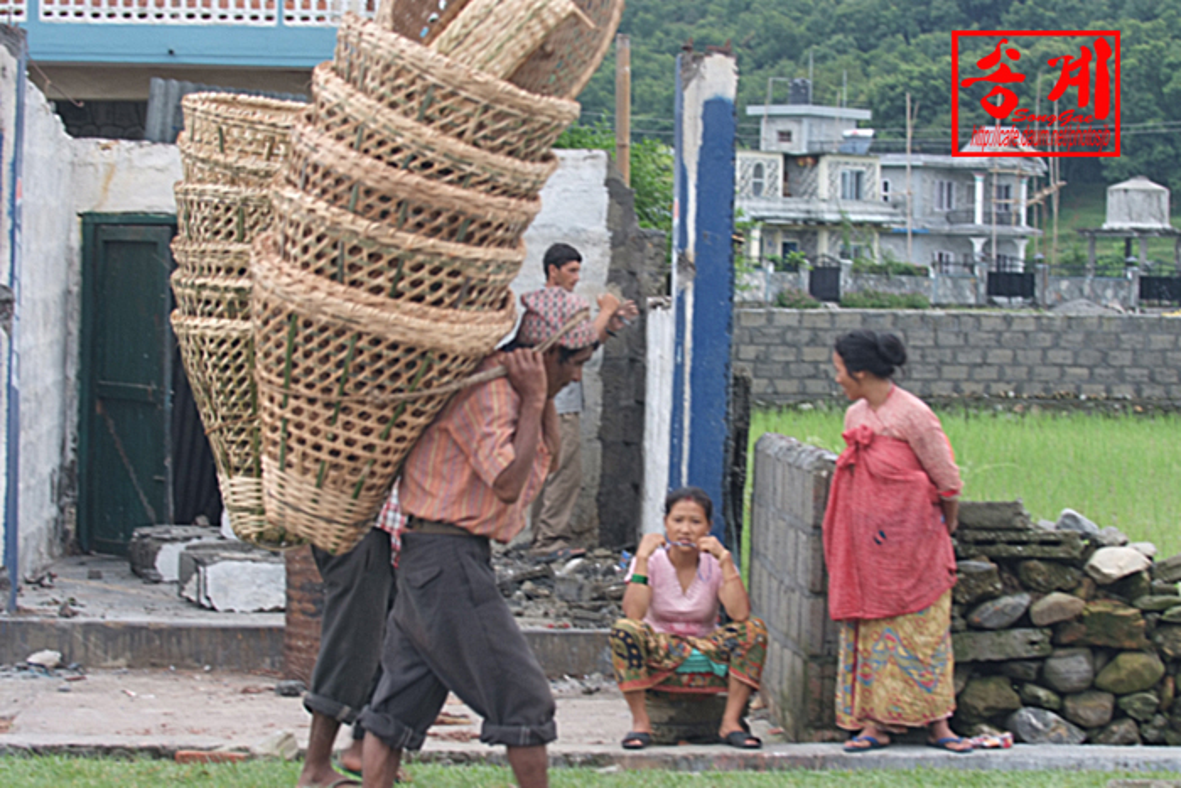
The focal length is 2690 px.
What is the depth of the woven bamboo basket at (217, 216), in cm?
808.6
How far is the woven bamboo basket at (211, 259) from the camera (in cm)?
806.2
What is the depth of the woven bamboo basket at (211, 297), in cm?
794.1
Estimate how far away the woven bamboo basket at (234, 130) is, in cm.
825.0
